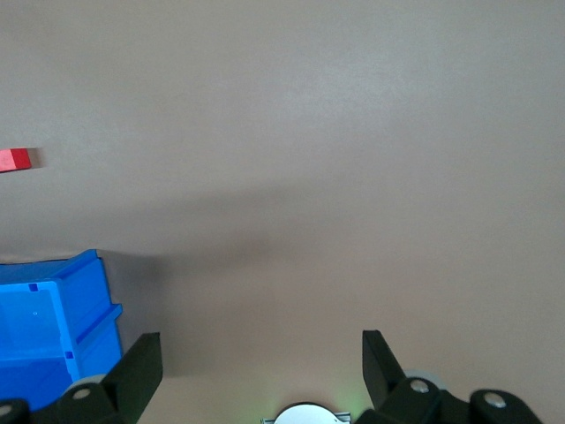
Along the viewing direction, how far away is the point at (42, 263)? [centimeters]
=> 62.8
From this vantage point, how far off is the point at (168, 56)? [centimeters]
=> 55.8
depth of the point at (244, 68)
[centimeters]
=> 55.7
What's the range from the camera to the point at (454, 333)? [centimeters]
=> 64.8
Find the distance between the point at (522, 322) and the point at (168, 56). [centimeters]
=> 79.3
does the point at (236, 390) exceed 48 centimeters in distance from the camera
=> Yes.
